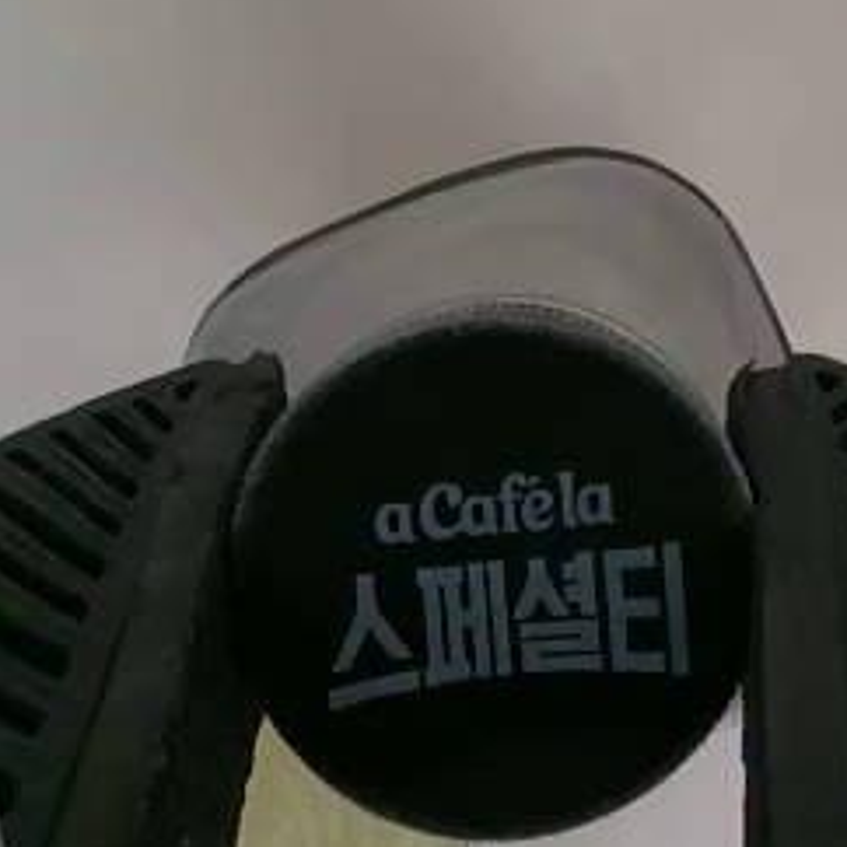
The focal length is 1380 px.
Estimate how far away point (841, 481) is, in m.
0.099
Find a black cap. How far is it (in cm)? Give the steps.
Pixel: (495, 519)
Edge pixels: (491, 306), (491, 834)
Size in pixels = 834 - 306 = 528 px
Actual size ≈ 3.8 cm
Depth = focal length * actual size / size in pixels = 1380 * 3.8 / 528 = 9.9 cm
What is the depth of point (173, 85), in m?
0.291
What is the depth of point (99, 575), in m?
0.091
